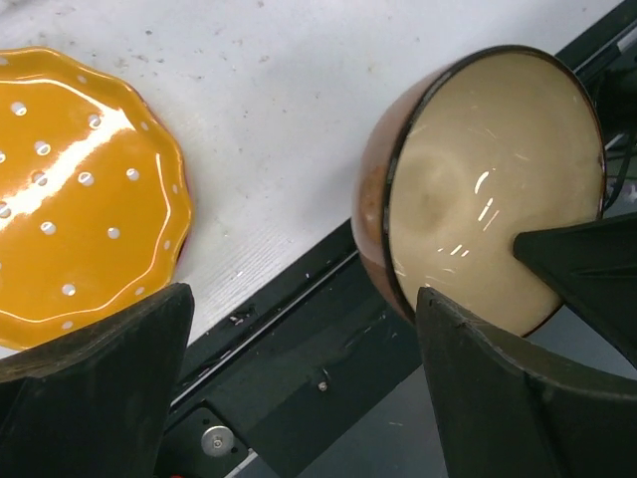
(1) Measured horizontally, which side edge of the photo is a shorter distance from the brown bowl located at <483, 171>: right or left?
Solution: Right.
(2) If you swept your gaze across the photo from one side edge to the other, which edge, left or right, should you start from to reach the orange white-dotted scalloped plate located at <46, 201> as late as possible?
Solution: Right.
